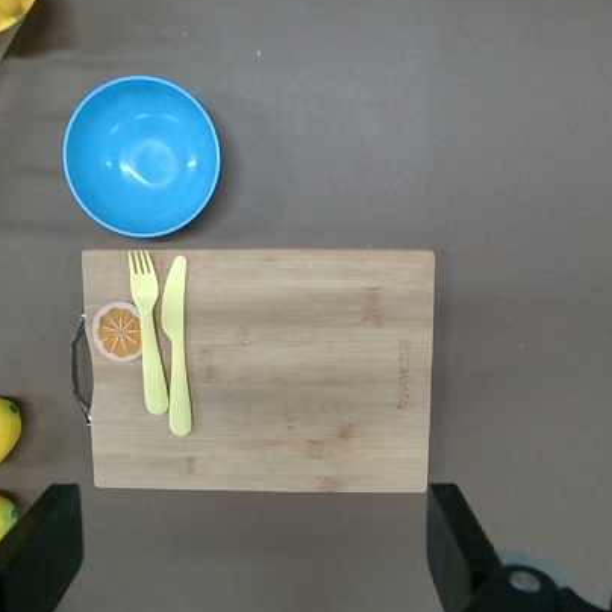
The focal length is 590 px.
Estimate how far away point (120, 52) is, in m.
0.531
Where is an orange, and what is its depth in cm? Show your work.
Position in the image: (117, 320)
Endpoints: (116, 302), (116, 361)
Apparent size = 361 − 302 = 59 px
Physical size ≈ 5.6 cm
Depth = focal length × physical size ÷ apparent size = 590 × 5.6 ÷ 59 = 56.0 cm
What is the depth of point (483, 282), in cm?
54.9
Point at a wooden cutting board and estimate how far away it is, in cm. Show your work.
Position in the image: (309, 343)
Endpoints: (93, 371), (430, 371)
Apparent size = 430 − 93 = 337 px
Physical size ≈ 32.0 cm
Depth = focal length × physical size ÷ apparent size = 590 × 32.0 ÷ 337 = 56.0 cm
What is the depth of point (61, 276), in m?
0.561
